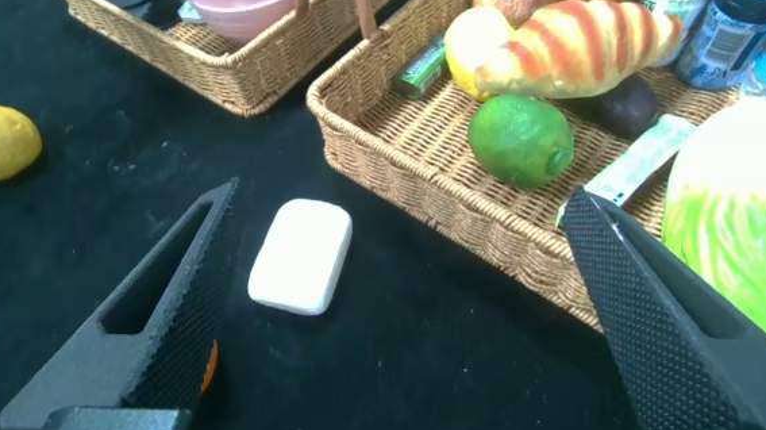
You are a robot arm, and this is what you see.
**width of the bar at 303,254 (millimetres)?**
62 millimetres.

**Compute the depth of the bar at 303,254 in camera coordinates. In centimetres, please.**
32.2 centimetres.

